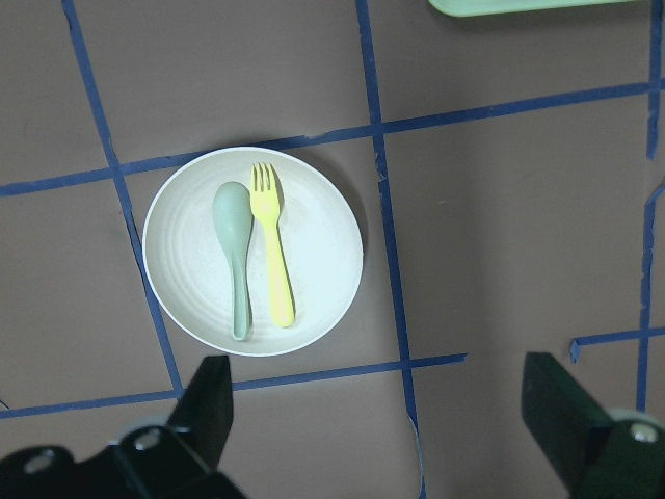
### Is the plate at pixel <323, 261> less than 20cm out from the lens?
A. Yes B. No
B.

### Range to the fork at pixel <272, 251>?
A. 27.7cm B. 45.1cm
B.

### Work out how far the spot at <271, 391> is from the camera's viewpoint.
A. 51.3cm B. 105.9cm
A.

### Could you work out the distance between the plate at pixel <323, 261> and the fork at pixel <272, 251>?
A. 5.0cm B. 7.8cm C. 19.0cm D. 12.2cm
A.

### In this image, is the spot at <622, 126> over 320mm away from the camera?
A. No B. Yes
B.

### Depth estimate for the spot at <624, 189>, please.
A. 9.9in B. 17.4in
B.

